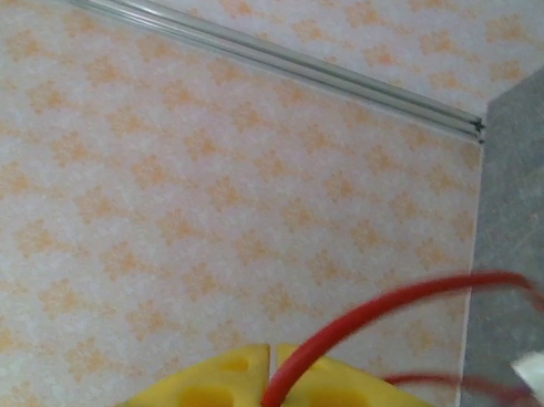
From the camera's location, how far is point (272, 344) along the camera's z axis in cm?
65.9

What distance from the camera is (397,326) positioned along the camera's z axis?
70.7 centimetres

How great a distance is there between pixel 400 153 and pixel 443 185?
0.100 meters

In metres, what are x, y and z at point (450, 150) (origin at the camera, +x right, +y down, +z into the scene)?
(0.336, -0.099, 0.809)

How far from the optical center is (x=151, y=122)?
701mm

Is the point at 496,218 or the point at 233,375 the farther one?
the point at 496,218

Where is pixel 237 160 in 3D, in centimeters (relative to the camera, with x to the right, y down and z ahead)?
(-5.7, -7.0, 71.7)

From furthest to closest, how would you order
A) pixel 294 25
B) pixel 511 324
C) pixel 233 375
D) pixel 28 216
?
1. pixel 294 25
2. pixel 28 216
3. pixel 511 324
4. pixel 233 375

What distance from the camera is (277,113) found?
753mm

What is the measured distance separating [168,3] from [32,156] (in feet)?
1.070

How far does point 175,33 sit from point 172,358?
1.721ft

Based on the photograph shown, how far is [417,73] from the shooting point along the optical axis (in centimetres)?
73.4

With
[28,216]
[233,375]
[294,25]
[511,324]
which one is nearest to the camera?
[233,375]

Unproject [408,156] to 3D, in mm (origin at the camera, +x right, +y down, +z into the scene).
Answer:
(249, -86, 788)

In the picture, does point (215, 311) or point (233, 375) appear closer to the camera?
point (233, 375)

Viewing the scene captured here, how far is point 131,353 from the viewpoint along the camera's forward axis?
2.019ft

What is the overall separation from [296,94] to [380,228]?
278 millimetres

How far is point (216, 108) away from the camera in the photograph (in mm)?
731

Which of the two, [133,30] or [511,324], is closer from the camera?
[511,324]

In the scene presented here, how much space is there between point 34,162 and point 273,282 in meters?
0.405

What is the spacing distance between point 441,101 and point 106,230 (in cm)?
61.8

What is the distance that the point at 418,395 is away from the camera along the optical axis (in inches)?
27.04

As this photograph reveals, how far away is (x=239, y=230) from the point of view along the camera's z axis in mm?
690
